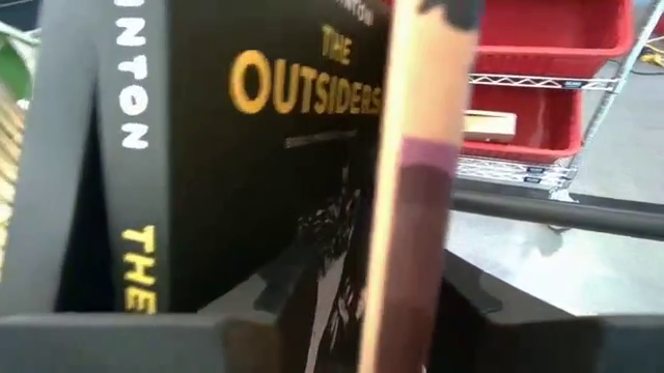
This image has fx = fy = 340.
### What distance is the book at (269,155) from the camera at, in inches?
3.3 in

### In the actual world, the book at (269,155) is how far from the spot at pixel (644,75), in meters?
2.815 m

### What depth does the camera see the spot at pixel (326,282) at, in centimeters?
13.3 cm

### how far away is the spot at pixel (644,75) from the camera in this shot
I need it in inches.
80.0 in

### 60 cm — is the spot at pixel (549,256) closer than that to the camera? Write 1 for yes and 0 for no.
0

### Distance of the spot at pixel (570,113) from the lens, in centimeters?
111.1 cm

